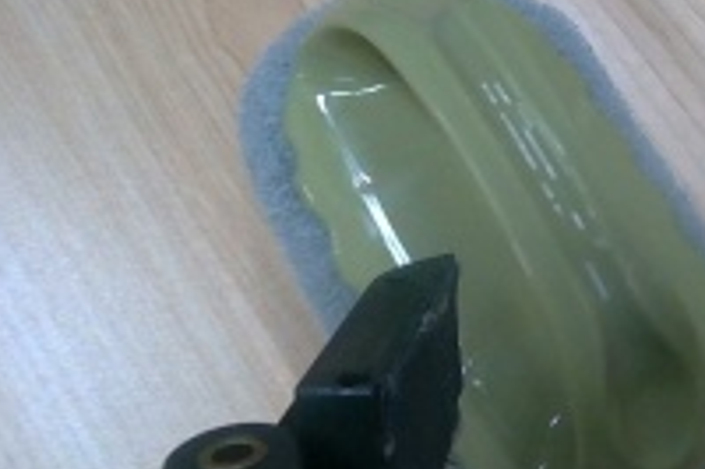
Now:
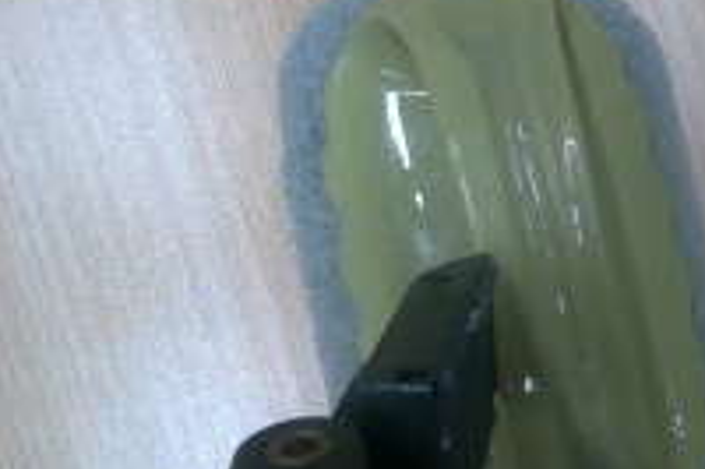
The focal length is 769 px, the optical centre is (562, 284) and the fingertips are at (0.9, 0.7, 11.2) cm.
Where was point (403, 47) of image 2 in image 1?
[354, 41]
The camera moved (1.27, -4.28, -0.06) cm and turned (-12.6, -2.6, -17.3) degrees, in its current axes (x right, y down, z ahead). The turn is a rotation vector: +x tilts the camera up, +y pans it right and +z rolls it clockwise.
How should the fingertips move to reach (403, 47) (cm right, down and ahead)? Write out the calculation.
Same point in image 1: (354, 41)
Lens distortion: small
Without the rotation = (354, 41) rotated by (12.6, 2.6, 17.3) degrees = (486, -210)
Shift in y = -210 - 47 = -257 px
Pixels from centre = -210 - 284 = -494 px
Depth = (focal length · move down - pixels from centre · move ahead) / shift = (769 · (-4.28) - (-494) · (-0.06)) / (-257) = (-3291.32 - 29.64) / (-257) = -3320.96 / (-257) = 12.9 cm
Right of the camera = (x - centre x) · depth / focal length = (403 - 562) · 12.9 / 769 = -2.7 cm
Down from the camera = (y - centre y) · depth / focal length = (47 - 284) · 12.9 / 769 = -4.0 cm
From the fingertips = (right, down, depth) - fingertips = (-2.7, -4.0, 12.9) - (0.9, 0.7, 11.2) = (-3.6, -4.7, 1.7) cm
Between the fingers? no
